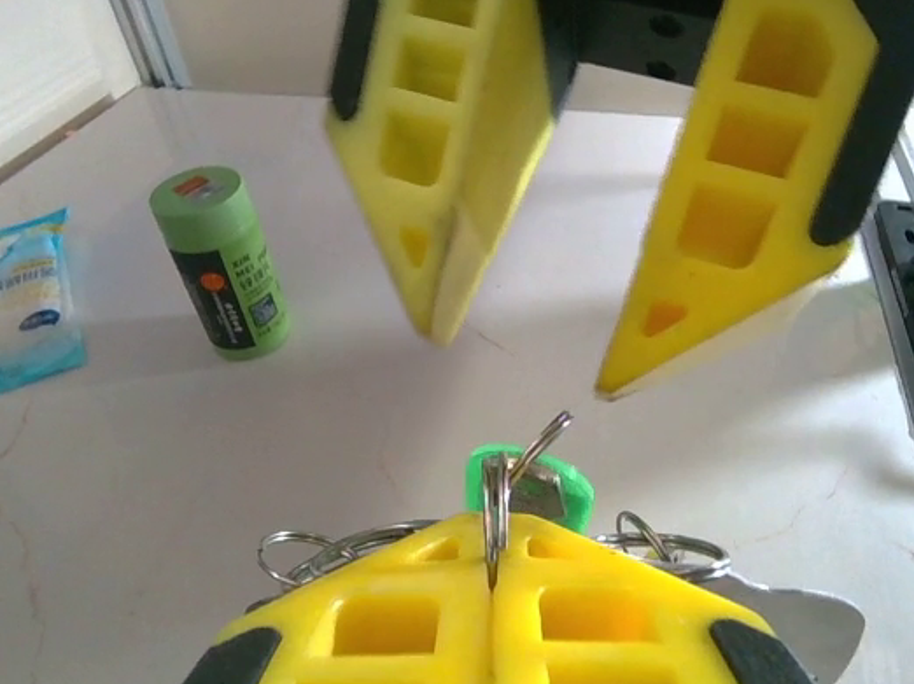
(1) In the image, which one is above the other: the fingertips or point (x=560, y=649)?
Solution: the fingertips
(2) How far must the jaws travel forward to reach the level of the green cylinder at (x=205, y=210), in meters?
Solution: 0.27
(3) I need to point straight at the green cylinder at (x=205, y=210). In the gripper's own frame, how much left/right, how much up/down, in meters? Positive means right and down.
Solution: (-0.15, 0.04)
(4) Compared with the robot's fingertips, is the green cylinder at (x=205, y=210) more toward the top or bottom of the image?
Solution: top
